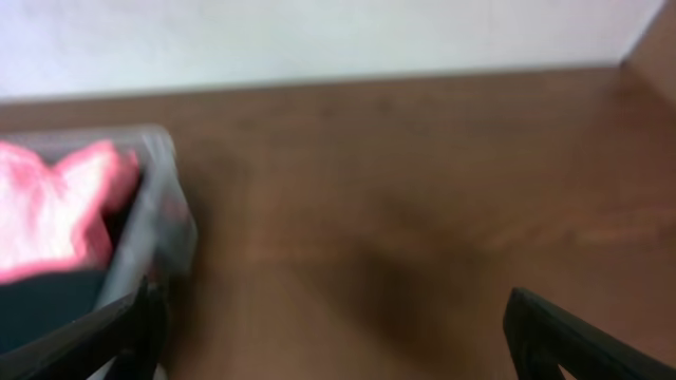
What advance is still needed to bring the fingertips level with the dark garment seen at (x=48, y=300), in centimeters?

Around 11.7 centimeters to go.

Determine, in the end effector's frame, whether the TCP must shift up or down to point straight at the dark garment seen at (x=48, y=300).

Go down.

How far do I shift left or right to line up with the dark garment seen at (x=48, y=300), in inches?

Close to 8.2 inches to the left.

